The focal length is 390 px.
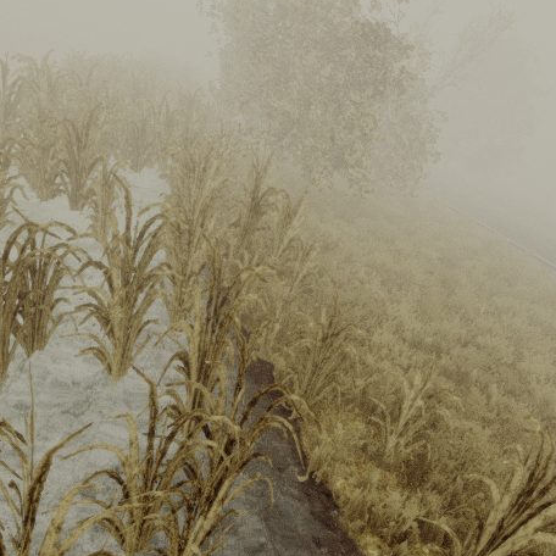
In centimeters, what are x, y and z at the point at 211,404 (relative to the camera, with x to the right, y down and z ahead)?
(-43, 82, 267)

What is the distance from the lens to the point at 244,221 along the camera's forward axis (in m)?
5.71

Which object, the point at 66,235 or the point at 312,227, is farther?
the point at 312,227

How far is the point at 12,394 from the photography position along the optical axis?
3.67 m

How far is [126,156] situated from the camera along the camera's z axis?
9.35 metres

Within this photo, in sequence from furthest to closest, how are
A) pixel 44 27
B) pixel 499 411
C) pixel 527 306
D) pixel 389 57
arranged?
pixel 44 27
pixel 389 57
pixel 527 306
pixel 499 411

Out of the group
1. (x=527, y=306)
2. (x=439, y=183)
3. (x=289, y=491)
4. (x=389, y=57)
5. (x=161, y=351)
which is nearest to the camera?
(x=289, y=491)

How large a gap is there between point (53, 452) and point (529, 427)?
15.5 ft

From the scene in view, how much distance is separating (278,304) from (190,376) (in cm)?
201

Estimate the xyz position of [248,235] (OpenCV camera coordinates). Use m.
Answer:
(-0.43, -0.64, 5.74)

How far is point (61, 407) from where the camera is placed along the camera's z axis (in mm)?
3692

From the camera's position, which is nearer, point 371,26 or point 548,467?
point 548,467

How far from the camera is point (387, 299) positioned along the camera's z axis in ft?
23.1

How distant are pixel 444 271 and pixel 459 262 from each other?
2455 mm

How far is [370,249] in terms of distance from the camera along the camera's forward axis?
883cm

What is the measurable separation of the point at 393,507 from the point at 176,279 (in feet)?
9.85

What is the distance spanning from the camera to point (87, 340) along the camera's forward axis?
14.7ft

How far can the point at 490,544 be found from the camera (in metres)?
2.76

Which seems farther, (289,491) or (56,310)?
(56,310)

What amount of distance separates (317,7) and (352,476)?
35.7 ft

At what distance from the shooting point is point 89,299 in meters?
5.09

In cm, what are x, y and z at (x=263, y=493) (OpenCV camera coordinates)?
(-11, 180, 348)

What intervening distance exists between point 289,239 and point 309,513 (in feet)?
11.1
